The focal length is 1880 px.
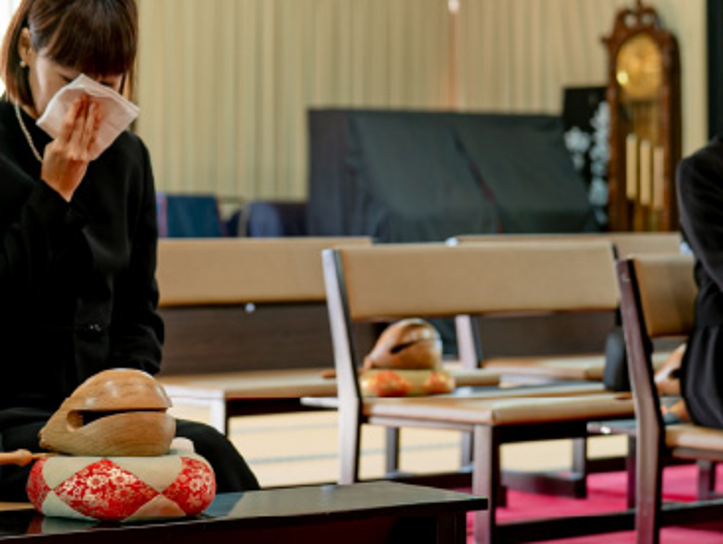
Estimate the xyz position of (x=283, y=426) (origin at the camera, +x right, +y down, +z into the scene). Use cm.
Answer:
(-35, 69, 840)

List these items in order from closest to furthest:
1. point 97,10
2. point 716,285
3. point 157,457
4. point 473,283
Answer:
point 157,457, point 97,10, point 716,285, point 473,283

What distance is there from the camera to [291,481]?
637 centimetres

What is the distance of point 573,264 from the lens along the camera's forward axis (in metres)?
5.77

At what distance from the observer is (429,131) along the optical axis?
437 inches

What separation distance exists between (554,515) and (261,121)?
674 cm

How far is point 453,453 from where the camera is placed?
7581 mm

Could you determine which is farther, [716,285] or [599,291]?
[599,291]

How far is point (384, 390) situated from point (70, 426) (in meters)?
2.48

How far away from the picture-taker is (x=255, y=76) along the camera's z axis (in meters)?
12.1

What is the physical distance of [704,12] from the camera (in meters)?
11.5

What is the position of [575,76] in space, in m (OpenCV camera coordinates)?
(1.39, -1.27, 12.25)

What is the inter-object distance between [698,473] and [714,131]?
565 cm

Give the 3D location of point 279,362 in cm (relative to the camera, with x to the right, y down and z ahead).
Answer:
(-27, 30, 609)

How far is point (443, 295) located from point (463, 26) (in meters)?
7.74

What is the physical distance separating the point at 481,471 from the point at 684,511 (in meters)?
0.54

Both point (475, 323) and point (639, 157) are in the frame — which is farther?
point (639, 157)

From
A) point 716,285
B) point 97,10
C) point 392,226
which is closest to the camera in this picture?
point 97,10

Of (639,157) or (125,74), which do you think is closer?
(125,74)

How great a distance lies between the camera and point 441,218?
34.9 feet

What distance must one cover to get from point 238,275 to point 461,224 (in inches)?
203

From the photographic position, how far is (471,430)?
4769 mm

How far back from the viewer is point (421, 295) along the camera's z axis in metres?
5.26
